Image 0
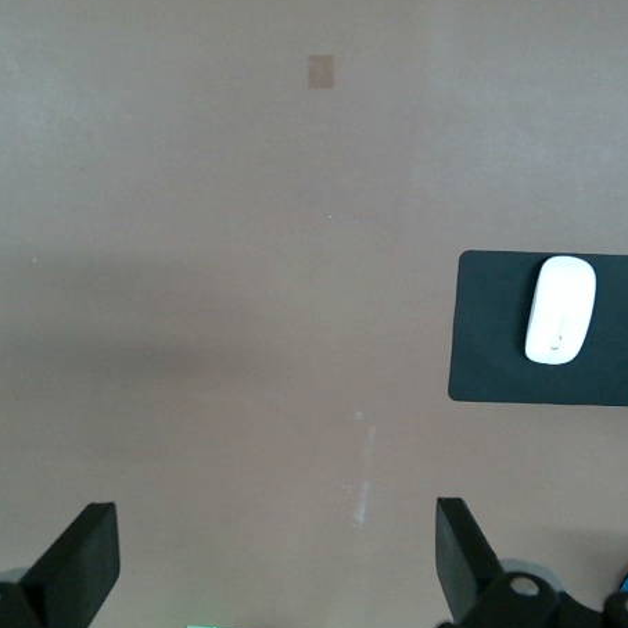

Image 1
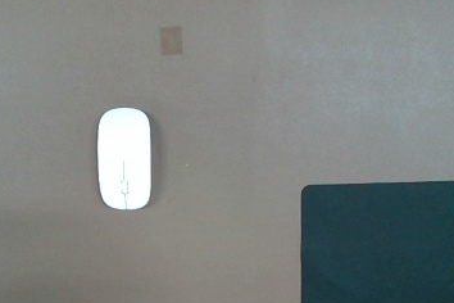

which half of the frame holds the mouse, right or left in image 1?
Left

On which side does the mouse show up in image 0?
Right

